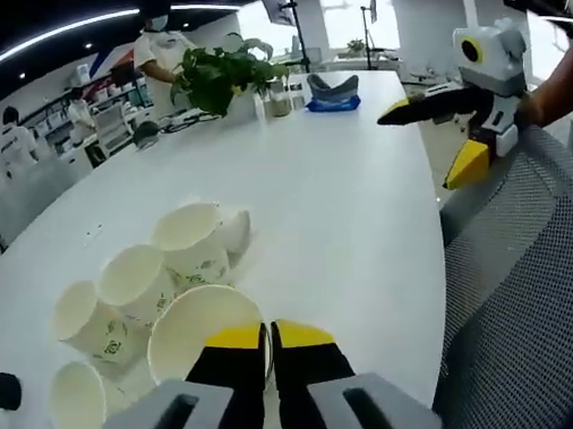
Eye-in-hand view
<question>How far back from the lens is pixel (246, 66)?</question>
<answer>63.1 centimeters</answer>
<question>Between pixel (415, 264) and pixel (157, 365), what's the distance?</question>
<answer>25.4 centimeters</answer>
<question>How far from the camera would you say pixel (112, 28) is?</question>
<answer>278.3 centimeters</answer>
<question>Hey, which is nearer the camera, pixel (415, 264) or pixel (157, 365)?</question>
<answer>pixel (157, 365)</answer>
